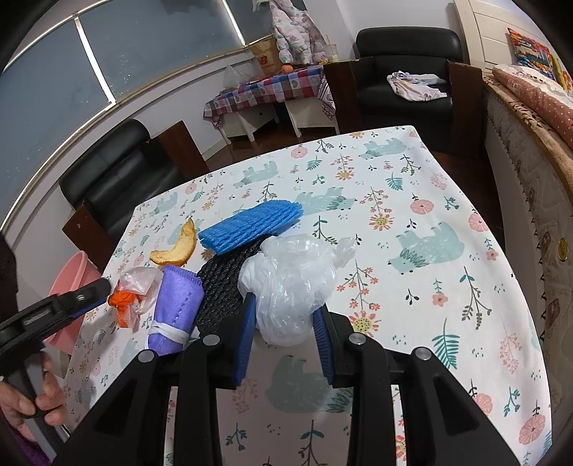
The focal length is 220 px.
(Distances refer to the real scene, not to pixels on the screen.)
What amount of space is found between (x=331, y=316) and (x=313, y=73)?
1471 millimetres

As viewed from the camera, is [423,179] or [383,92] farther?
[383,92]

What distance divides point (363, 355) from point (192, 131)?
2.236m

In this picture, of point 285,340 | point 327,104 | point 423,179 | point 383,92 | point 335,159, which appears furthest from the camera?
point 327,104

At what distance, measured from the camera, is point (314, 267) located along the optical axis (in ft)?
0.424

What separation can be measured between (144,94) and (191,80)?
0.497 metres

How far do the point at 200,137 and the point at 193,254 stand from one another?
207.6 cm

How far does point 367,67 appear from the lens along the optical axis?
3.308 feet

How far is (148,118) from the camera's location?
4.565 ft

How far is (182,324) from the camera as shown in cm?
14.1

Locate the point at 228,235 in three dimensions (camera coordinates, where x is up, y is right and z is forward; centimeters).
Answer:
(0.6, -4.5, 17.2)

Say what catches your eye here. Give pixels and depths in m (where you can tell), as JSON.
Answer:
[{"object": "blue foam net", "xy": [250, 223]}, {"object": "black mesh", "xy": [224, 290]}, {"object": "purple cloth roll", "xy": [176, 308], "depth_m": 0.143}, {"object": "clear crumpled plastic bag", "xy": [290, 283]}]

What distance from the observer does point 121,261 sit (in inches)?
11.28

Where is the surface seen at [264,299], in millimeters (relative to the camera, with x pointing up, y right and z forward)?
(-30, -11, 116)

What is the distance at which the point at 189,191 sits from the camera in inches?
13.19

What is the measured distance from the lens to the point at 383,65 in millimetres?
1044

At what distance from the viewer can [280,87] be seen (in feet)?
4.162

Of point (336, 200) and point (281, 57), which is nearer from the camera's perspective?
point (336, 200)
